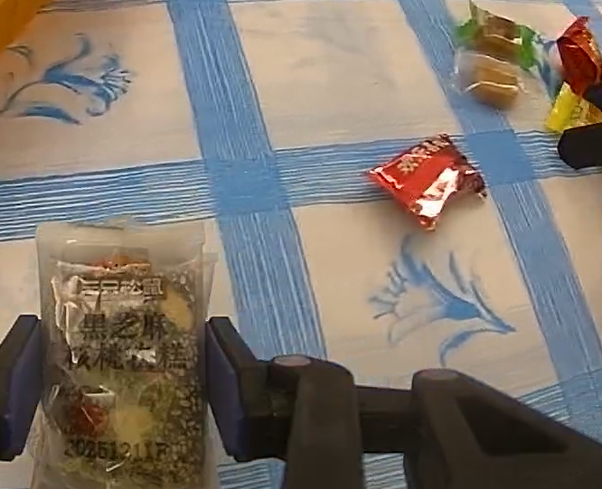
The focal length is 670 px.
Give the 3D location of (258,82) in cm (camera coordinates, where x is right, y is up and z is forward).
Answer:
(-1.7, 6.7, 27.6)

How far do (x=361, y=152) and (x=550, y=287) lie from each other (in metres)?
0.096

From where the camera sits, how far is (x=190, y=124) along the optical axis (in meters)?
0.258

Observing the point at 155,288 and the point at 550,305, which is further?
the point at 550,305

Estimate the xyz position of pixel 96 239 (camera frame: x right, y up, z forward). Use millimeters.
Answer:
(-46, 1, 147)

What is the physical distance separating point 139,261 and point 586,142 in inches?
8.66

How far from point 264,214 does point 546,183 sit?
0.434 ft

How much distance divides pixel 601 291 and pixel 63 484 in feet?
0.741

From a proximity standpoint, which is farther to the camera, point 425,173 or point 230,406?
point 425,173

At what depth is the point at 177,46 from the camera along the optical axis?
0.903 ft

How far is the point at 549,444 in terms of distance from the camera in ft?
0.274

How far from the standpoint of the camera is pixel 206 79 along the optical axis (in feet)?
0.888

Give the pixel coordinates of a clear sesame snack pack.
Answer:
(123,364)

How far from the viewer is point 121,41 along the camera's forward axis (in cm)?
27.0

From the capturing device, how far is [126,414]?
0.136 meters

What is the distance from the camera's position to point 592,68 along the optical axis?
31.2 cm

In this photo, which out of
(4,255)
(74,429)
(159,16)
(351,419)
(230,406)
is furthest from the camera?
(159,16)

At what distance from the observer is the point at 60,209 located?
22.7cm
